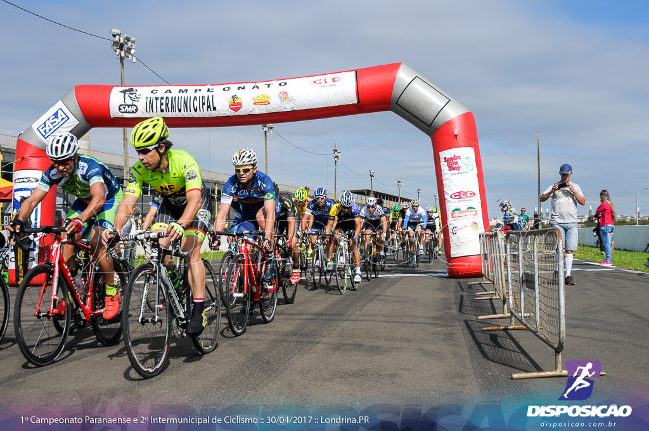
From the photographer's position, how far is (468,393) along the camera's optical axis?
322 centimetres

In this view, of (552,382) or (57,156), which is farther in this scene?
(57,156)

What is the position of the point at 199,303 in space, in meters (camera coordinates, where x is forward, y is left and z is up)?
(4.23, 1.13, -0.79)

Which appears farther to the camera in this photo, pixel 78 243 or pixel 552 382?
pixel 78 243

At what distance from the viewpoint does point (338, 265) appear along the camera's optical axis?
902cm

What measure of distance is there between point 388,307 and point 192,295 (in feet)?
11.6

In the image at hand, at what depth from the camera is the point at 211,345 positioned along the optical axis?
180 inches

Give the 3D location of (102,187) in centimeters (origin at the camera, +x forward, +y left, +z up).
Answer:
(487, 229, 29)

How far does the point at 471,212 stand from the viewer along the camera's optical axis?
420 inches

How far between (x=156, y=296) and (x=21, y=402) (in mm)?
1106

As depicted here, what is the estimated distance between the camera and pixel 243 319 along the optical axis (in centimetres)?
568

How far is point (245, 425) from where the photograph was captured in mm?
2779

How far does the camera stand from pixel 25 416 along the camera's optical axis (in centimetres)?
295

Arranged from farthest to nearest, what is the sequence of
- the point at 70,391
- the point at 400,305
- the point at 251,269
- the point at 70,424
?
the point at 400,305, the point at 251,269, the point at 70,391, the point at 70,424

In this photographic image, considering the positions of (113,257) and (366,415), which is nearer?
(366,415)

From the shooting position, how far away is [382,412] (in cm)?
291

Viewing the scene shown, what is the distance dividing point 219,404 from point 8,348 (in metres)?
3.08

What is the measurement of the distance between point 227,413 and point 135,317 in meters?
1.12

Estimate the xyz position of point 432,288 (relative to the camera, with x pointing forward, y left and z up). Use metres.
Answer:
(9.09, -2.09, -1.41)

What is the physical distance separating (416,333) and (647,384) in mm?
2273

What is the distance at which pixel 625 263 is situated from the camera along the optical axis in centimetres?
1341

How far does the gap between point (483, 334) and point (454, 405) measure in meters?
2.29

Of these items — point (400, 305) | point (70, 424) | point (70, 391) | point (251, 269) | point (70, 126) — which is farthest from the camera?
point (70, 126)
